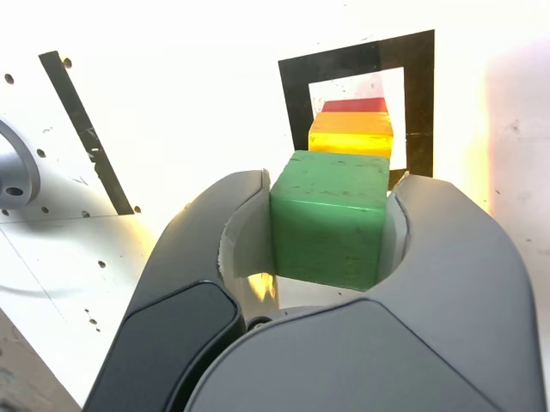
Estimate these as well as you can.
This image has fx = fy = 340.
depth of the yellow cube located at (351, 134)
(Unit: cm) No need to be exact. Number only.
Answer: 16
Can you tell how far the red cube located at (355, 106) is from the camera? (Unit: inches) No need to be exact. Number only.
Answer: 8
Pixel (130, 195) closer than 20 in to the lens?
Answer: yes
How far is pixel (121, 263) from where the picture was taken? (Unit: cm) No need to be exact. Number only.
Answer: 37
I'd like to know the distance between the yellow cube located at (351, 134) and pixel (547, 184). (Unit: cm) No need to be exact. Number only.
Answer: 17
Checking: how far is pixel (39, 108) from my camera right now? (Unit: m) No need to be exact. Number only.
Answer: 0.29
